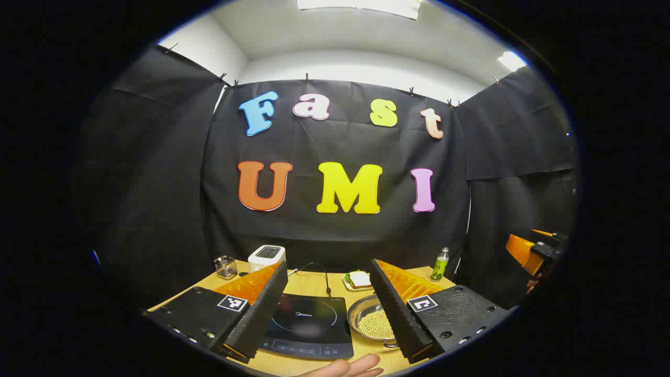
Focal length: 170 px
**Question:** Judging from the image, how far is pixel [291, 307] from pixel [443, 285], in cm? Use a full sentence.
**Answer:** The vector from pixel [291, 307] to pixel [443, 285] has a length of 60.7 cm.

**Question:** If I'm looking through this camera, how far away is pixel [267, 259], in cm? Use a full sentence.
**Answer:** The z-distance from the camera to pixel [267, 259] is 53.9 cm.

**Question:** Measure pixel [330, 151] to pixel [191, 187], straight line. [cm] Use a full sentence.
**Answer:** Measured point to point, pixel [330, 151] and pixel [191, 187] are 79.4 cm apart.

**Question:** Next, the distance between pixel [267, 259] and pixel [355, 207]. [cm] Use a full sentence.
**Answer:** Measured point to point, pixel [267, 259] and pixel [355, 207] are 50.8 cm apart.

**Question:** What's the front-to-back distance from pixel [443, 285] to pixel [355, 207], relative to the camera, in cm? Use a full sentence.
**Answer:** The range offset of pixel [355, 207] beyond pixel [443, 285] is 35.7 cm.

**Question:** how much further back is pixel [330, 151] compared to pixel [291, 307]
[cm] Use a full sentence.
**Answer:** The distance from the camera to pixel [330, 151] minus the distance to pixel [291, 307] comes out to 47.4 cm.

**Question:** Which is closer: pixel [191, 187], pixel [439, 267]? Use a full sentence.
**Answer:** Between pixel [191, 187] and pixel [439, 267], the lens is nearest to pixel [439, 267].

